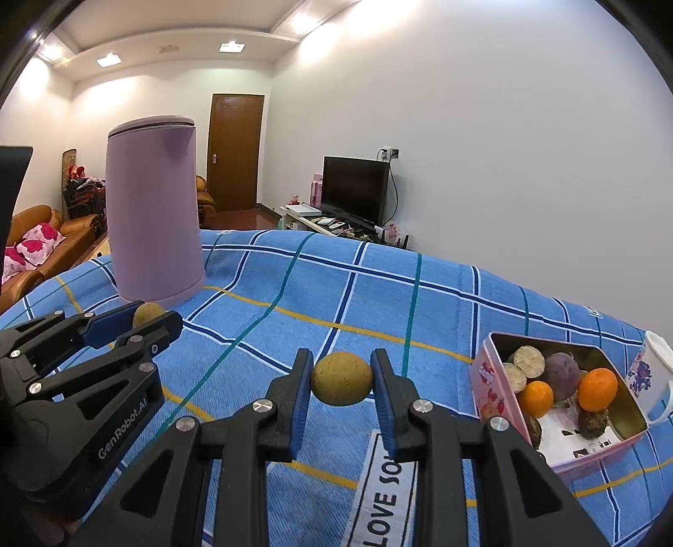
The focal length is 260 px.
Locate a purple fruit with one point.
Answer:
(563, 372)

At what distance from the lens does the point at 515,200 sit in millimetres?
1000

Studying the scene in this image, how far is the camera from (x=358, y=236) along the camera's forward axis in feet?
5.323

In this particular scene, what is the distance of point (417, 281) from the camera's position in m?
0.302

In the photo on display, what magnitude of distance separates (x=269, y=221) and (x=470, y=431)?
3.862m

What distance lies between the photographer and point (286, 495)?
116 mm

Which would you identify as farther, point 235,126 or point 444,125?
point 235,126

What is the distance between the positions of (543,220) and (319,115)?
233.3cm

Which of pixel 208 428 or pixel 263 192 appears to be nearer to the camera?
pixel 208 428

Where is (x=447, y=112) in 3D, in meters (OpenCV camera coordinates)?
(0.641, -1.046, 1.167)

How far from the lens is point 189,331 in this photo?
0.768 ft

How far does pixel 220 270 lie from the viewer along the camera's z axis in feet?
1.147

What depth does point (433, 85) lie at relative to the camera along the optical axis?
116.4 centimetres

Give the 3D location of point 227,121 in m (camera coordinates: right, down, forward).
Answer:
(-1.785, -2.693, 3.210)

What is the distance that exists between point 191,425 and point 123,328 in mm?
107

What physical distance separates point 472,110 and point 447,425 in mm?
1575

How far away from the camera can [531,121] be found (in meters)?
0.785

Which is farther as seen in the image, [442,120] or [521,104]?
[442,120]

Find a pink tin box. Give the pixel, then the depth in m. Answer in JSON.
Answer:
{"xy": [488, 378], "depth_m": 0.187}
